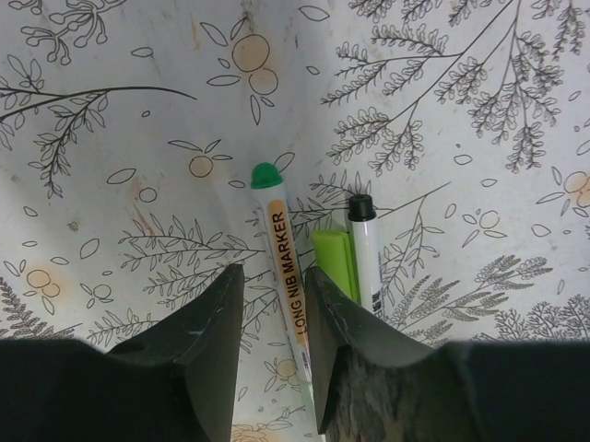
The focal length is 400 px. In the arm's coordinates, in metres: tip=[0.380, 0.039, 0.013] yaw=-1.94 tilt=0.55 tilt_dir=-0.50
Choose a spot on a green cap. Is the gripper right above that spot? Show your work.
Green cap: pixel (265, 177)
Where the gripper would land: (274, 273)
Error right in the picture ≈ -0.002 m
Error up in the picture ≈ 0.036 m
Picture right, in the arm's axes = (cos(yaw), sin(yaw)) = (cos(-1.94), sin(-1.94)) = (-0.361, -0.933)
Picture up, in the arm's axes = (-sin(yaw), cos(yaw)) = (0.933, -0.361)
Move = error right · picture right + error up · picture up = -0.002 · (-0.361, -0.933) + 0.036 · (0.933, -0.361) = (0.034, -0.011) m
Goal = tip + move = (0.380, 0.039) + (0.034, -0.011) = (0.414, 0.028) m
Distance to move = √(0.034² + (-0.011)²) = 0.036 m
Lined up (within 0.02 m)? 0.036 ≥ 0.02, so no
